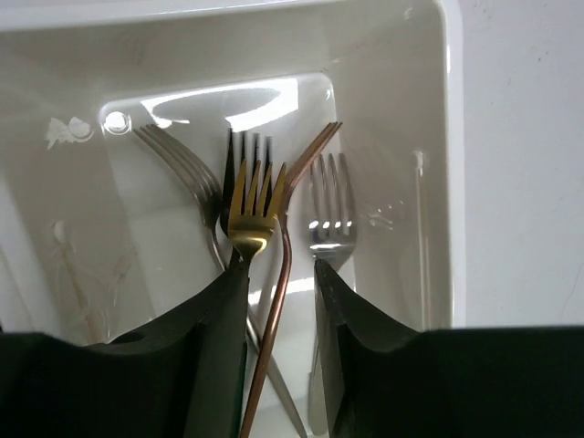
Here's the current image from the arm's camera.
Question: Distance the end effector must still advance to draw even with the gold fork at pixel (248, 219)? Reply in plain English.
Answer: Looks like 3.1 centimetres.

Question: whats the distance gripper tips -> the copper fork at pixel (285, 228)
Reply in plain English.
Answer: It measures 5.7 centimetres.

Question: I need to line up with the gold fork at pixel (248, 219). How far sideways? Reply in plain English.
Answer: 1.6 centimetres to the left or so.

